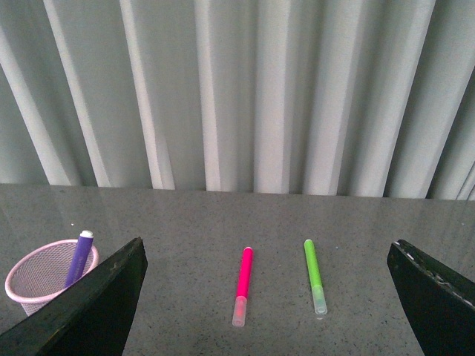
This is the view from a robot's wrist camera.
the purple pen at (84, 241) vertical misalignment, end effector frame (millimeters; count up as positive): -119
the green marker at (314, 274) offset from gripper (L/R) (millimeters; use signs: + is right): +102
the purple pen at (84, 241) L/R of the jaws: left
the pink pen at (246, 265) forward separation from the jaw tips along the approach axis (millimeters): 244
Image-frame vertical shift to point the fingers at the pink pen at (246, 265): down
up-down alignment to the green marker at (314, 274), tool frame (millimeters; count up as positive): -260
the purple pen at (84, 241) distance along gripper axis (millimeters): 137
